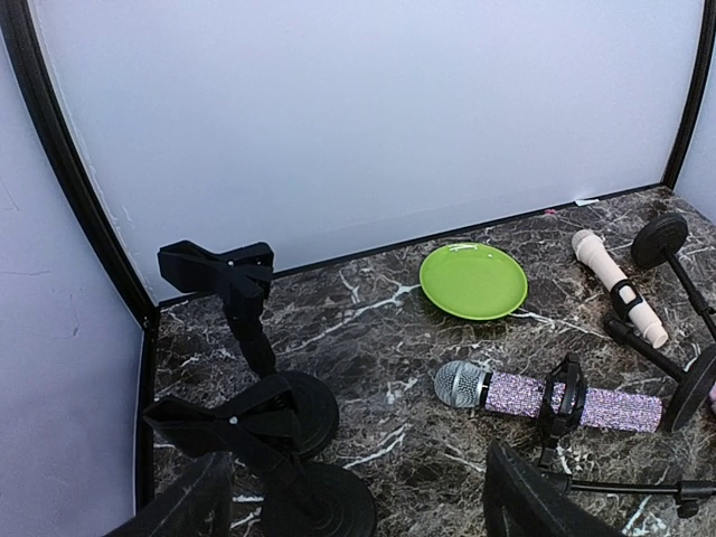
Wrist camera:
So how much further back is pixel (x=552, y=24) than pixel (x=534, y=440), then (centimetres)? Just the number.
9.8
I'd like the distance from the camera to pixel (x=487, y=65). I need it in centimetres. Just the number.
47.0
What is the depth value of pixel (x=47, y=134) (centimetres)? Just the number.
33.9
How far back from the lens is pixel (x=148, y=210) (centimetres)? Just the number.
47.4
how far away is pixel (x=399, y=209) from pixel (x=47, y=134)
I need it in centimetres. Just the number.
50.9
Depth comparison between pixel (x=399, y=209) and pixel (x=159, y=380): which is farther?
pixel (x=399, y=209)
